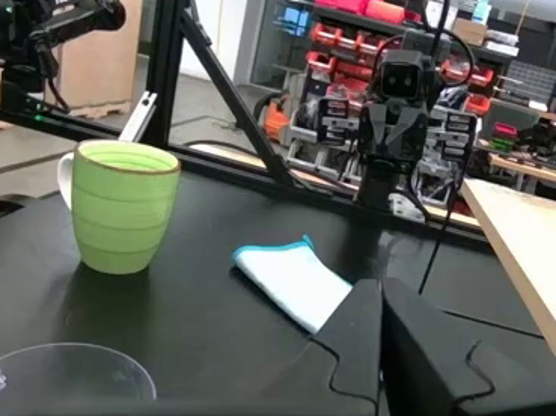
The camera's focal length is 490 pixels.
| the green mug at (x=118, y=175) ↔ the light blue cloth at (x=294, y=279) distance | 19.9 centimetres. |
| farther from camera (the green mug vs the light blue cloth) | The light blue cloth. |
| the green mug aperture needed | 8.7 centimetres. |
